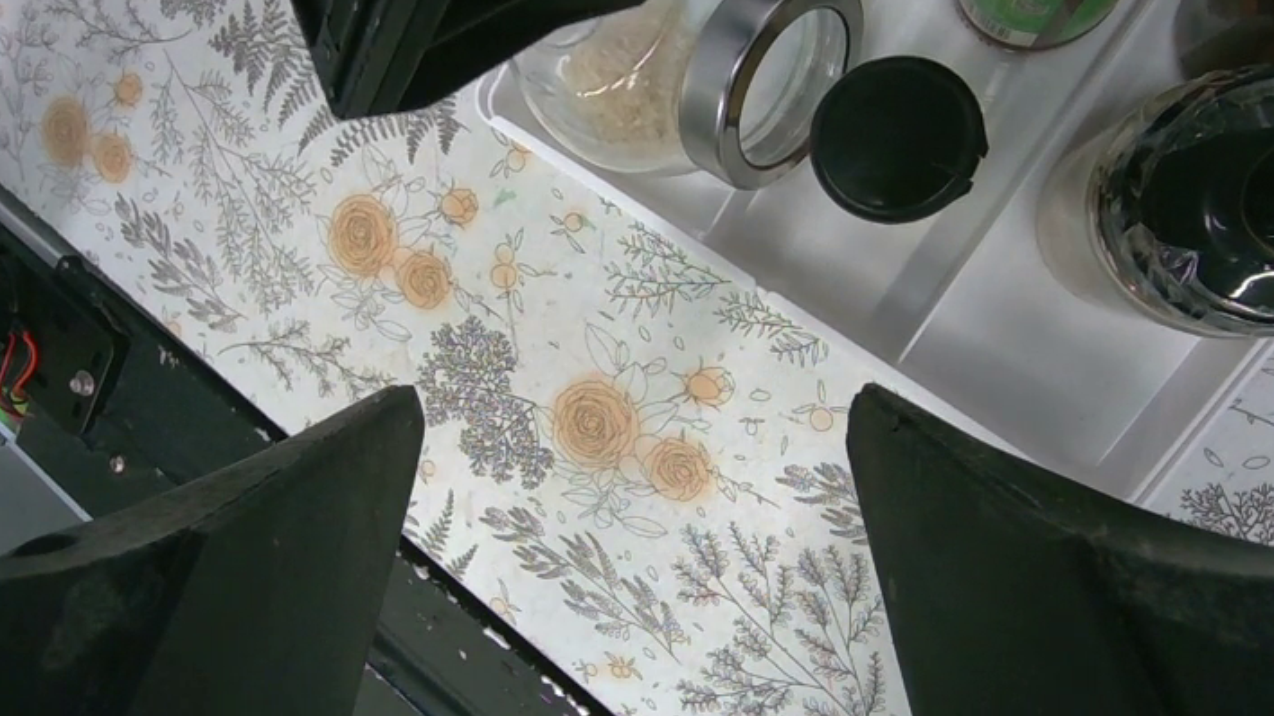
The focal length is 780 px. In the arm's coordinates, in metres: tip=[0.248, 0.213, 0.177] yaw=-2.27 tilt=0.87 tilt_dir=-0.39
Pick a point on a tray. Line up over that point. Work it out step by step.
Tray: at (1096, 389)
Spot straight below the gripper: (786, 322)
Offset right in the picture: about 0.110 m
Offset up in the picture: about -0.022 m
Picture right, in the arm's axes = (cos(yaw), sin(yaw)) = (cos(-2.27), sin(-2.27)) = (-0.644, -0.765)
Picture up, in the arm's axes = (-sin(yaw), cos(yaw)) = (0.765, -0.644)
Move = offset right * picture right + offset up * picture up = 0.110 * (-0.644, -0.765) + (-0.022) * (0.765, -0.644) = (-0.088, -0.070) m
Target = tip + move = (0.248, 0.213) + (-0.088, -0.070) = (0.160, 0.143) m
Distance to move = sqrt((-0.088)^2 + (-0.070)^2) = 0.112 m
Lined up already (within 0.02 m)? 0.112 >= 0.02, so no
